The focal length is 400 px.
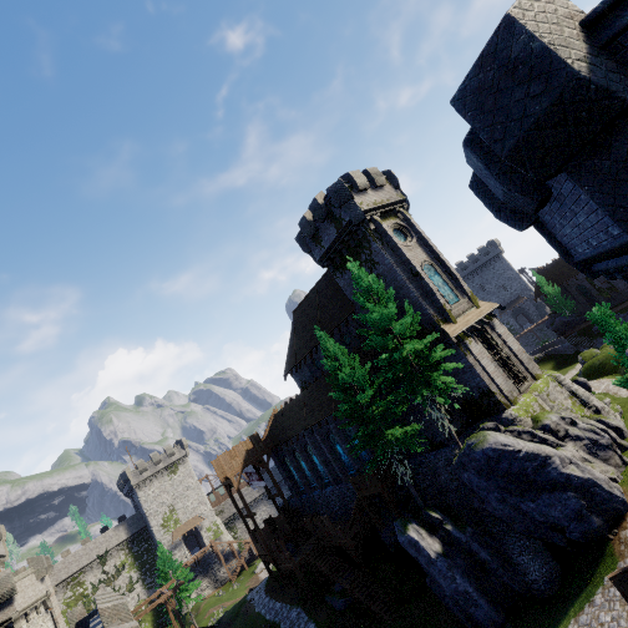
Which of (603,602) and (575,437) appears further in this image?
(575,437)

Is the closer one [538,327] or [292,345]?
[292,345]

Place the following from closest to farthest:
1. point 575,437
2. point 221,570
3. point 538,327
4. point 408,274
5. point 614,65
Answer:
point 614,65
point 575,437
point 408,274
point 221,570
point 538,327

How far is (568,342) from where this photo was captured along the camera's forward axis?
183ft

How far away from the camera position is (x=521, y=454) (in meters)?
22.8

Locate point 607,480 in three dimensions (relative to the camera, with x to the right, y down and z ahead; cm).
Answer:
(1493, 839, 2245)

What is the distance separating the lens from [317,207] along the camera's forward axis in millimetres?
32018

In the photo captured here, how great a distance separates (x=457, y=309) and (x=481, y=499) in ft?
40.7

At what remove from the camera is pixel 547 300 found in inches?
2445

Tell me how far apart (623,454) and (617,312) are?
35.3 meters

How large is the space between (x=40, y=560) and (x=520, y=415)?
44.0 metres

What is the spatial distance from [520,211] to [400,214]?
78.5 ft

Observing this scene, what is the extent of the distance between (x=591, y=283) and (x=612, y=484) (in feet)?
150

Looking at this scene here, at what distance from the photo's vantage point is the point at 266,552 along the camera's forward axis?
40624 millimetres

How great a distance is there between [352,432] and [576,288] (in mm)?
45105

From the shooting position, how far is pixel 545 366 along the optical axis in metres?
56.5

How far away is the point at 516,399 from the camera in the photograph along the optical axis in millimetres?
28132

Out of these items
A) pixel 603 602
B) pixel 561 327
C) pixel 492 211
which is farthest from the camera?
pixel 561 327

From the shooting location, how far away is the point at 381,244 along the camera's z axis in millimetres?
30645

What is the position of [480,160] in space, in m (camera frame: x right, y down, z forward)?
(3.13, -2.96, 7.63)

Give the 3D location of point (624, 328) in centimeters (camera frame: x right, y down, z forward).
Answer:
(1228, 46, 1698)

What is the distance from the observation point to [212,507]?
240 feet
